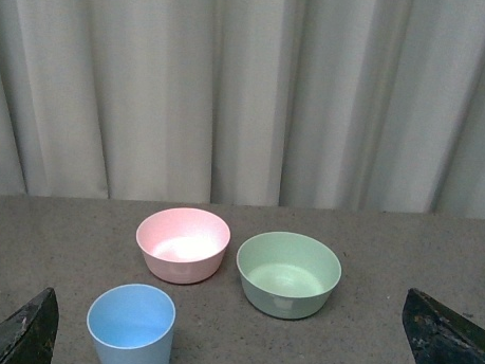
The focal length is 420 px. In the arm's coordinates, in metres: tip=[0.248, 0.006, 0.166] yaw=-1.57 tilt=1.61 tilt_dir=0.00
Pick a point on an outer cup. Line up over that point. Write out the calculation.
Outer cup: at (131, 337)
Spot straight below the gripper: below the image
Gap right in the image ≈ -0.071 m
Gap up in the image ≈ 0.230 m
Image right, in the arm's axes = (cos(yaw), sin(yaw)) = (cos(-1.57), sin(-1.57)) = (0.001, -1.000)
Image up, in the arm's axes = (-sin(yaw), cos(yaw)) = (1.000, 0.001)
Move = gap right × image right + gap up × image up = -0.071 × (0.001, -1.000) + 0.230 × (1.000, 0.001) = (0.230, 0.071) m
New position = tip + move = (0.248, 0.006) + (0.230, 0.071) = (0.478, 0.077) m
Length of the move = √(0.230² + 0.071²) = 0.241 m
Lined up before the move (within 0.02 m)? 0.241 ≥ 0.02, so no
